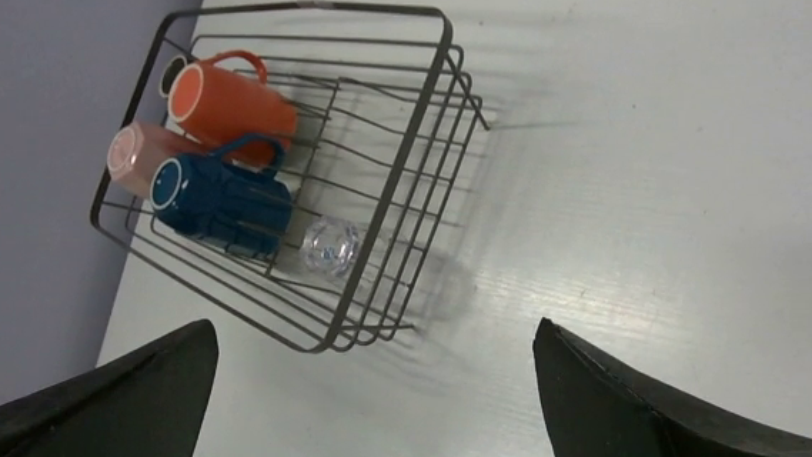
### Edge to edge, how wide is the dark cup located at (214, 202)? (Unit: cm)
Something like 12 cm.

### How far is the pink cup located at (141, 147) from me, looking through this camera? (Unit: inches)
It's about 21 in away.

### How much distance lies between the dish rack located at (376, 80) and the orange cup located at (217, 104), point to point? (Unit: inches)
6 in

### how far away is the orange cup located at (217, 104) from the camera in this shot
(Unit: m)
I'd say 0.51 m.

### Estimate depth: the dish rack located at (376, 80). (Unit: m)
0.55 m from the camera.

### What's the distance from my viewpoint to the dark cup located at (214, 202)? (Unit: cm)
49 cm from the camera.

